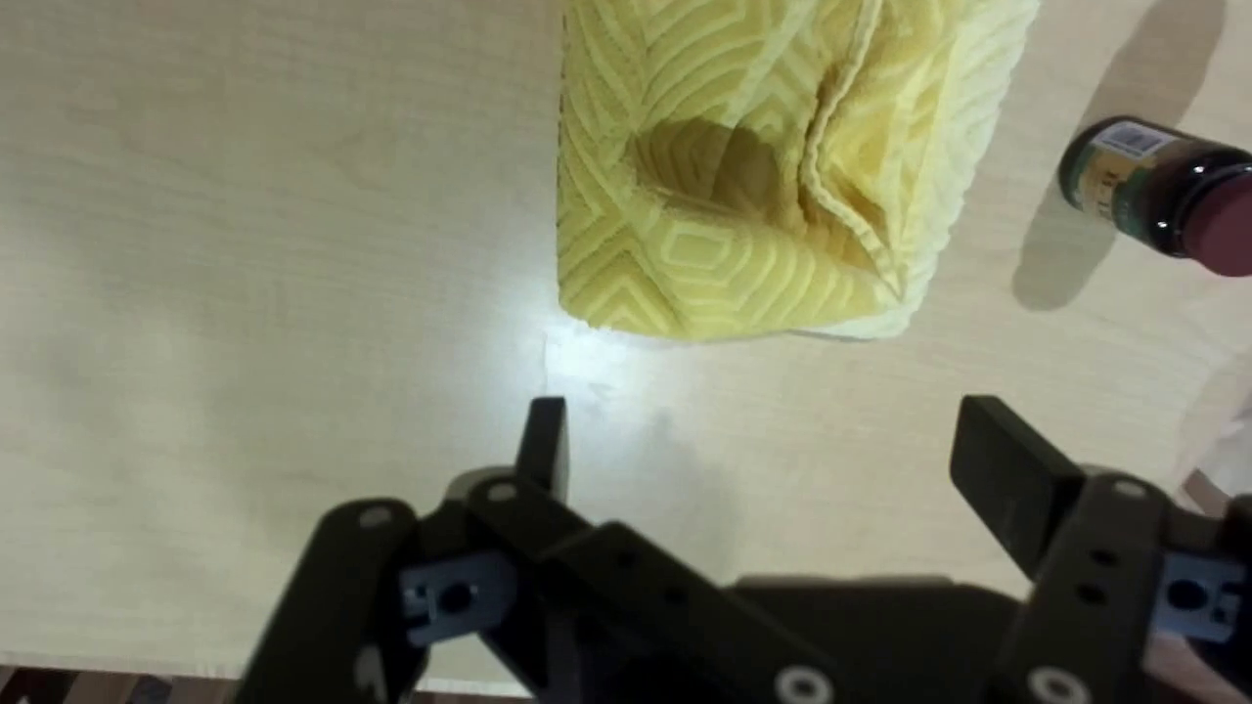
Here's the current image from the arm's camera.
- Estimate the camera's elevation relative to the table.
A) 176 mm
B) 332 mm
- B) 332 mm
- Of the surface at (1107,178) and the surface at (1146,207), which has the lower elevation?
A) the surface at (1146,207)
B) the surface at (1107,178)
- B) the surface at (1107,178)
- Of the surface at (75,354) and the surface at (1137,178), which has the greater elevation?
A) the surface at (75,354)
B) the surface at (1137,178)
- B) the surface at (1137,178)
